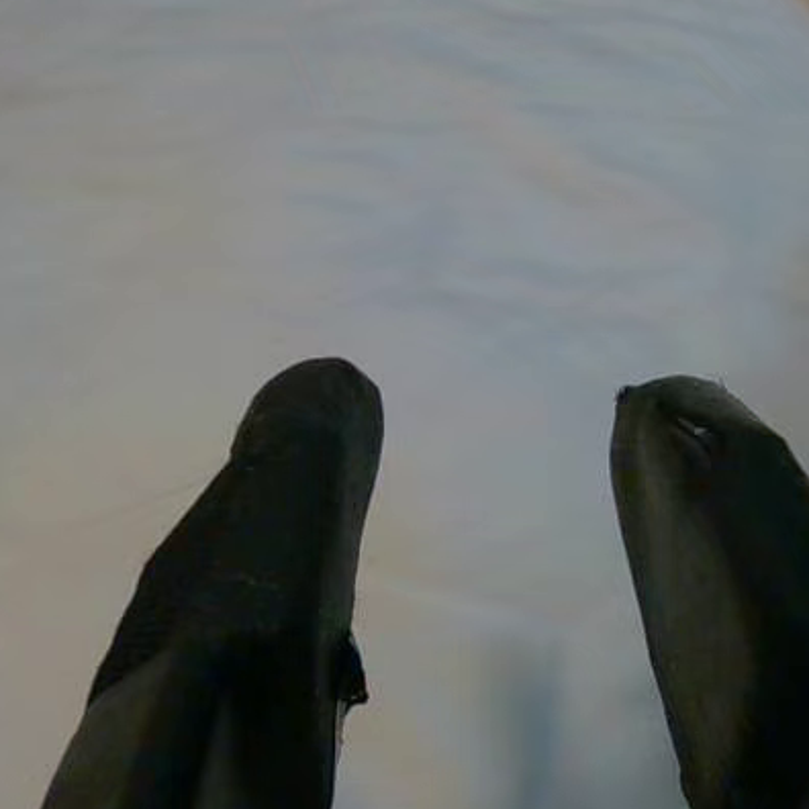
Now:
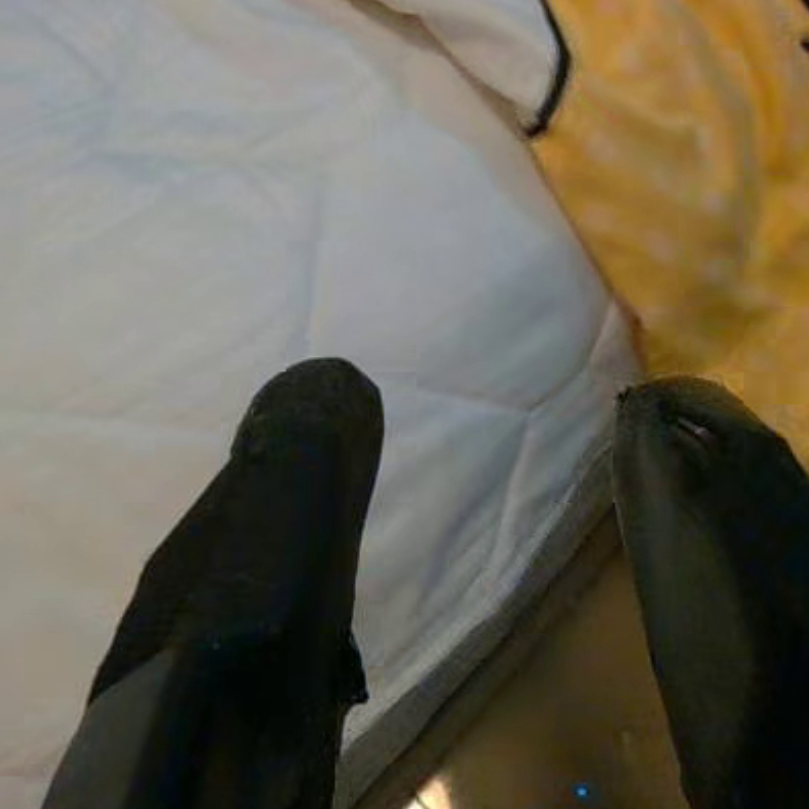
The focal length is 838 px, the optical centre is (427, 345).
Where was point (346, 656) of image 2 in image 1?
on the gripper
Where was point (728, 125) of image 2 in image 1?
out of view
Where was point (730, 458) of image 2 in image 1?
on the gripper
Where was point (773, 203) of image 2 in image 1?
out of view
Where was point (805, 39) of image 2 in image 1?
out of view
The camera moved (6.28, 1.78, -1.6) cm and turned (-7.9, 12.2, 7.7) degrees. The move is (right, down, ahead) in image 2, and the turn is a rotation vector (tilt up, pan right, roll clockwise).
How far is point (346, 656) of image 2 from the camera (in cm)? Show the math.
Match in image 1: it moves with the camera, so can't triangulate
Depth ≈ 7.7 cm
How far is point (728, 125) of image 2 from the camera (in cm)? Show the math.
Match in image 1: out of view, so can't triangulate
Depth ≈ 34.7 cm
